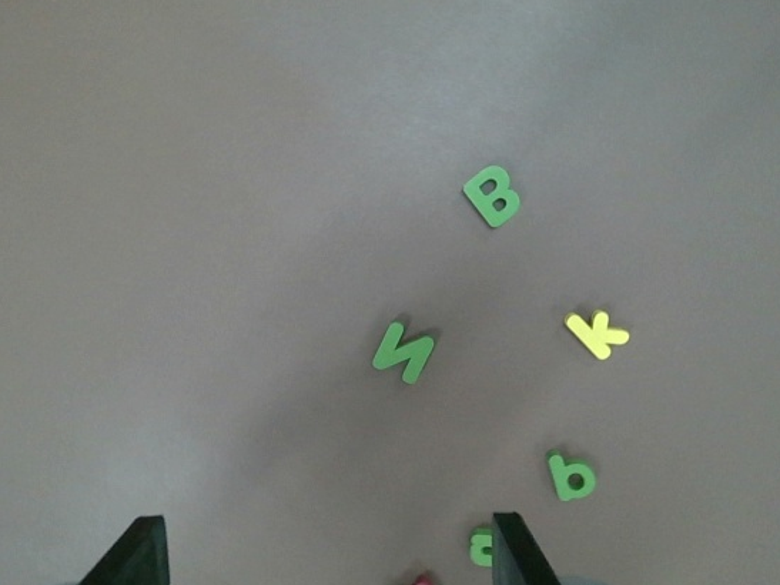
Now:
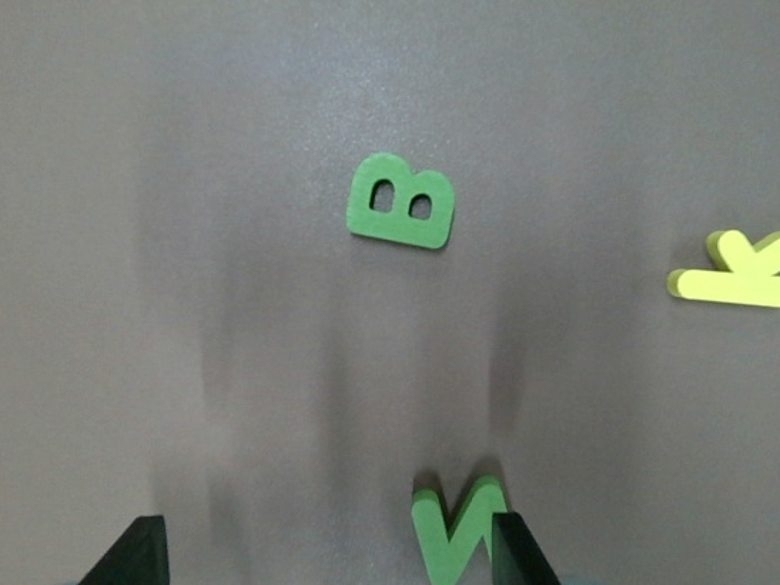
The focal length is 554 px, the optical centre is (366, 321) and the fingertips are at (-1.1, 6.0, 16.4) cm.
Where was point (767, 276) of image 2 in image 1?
[602, 342]
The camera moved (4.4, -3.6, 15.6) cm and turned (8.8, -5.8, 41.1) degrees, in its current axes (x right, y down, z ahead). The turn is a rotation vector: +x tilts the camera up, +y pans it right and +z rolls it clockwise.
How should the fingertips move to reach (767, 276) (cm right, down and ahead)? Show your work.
Match in image 1: (602, 342)
Lens distortion: small
With the camera's turn undone = (602, 342) rotated by (-8.8, 5.8, -41.1) degrees = (648, 236)
Parallax in x = 648 − 767 = -119 px
Pixels from centre = 648 − 366 = 282 px
Depth = (focal length × move right − pixels from centre × move ahead) ÷ parallax = (554 × 4.4 − 282 × 15.6) ÷ (-119) = (2437.6 − 4399.2) ÷ (-119) = -1961.6 ÷ (-119) = 16.5 cm
Right of the camera ≈ 12.1 cm
Down from the camera ≈ -1.4 cm
From the fingertips = (right, down, depth) − fingertips = (12.1, -1.4, 16.5) − (-1.1, 6.0, 16.4) = (13.2, -7.4, 0.1) cm
Between the fingers? no
